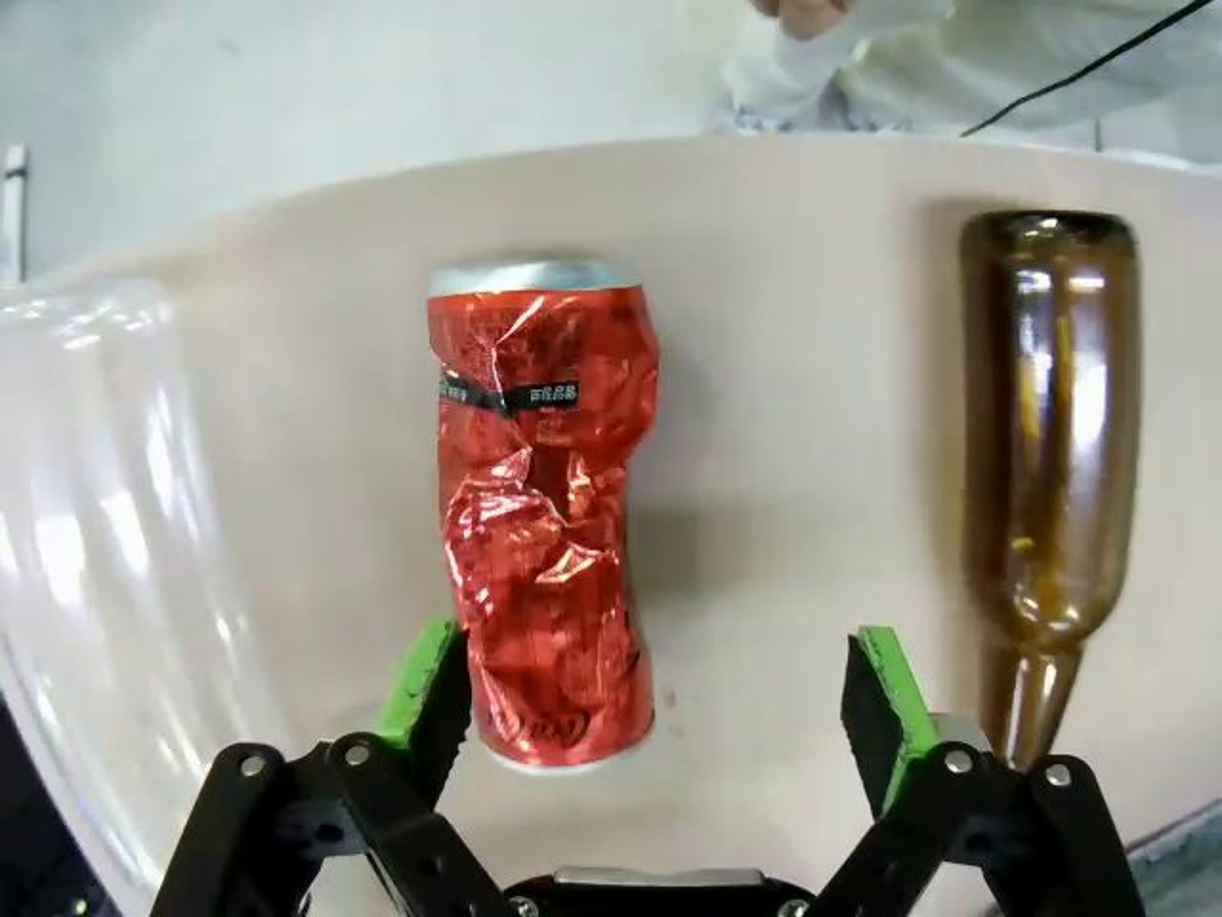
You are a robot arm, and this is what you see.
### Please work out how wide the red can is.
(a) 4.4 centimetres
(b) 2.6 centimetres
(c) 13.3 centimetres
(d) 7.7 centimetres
a

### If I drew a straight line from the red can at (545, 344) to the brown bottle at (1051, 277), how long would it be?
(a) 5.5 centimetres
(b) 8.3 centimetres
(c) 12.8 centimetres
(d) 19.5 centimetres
c

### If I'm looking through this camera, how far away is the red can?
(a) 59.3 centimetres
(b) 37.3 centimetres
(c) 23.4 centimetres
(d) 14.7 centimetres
d

